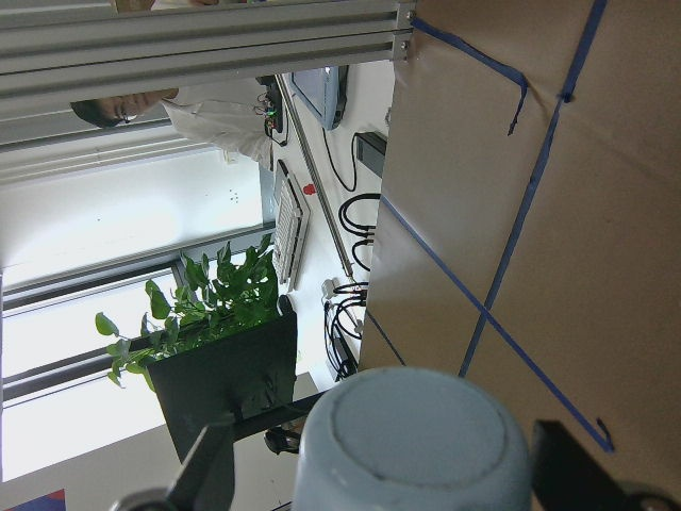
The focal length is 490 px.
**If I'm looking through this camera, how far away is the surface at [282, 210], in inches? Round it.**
Roughly 53 in

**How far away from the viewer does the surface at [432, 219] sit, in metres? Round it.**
Roughly 0.60 m

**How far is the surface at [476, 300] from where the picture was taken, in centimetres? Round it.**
Roughly 56 cm

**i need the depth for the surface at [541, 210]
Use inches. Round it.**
Roughly 17 in

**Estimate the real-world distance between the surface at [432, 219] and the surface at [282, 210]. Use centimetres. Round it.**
Roughly 80 cm

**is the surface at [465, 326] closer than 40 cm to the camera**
No

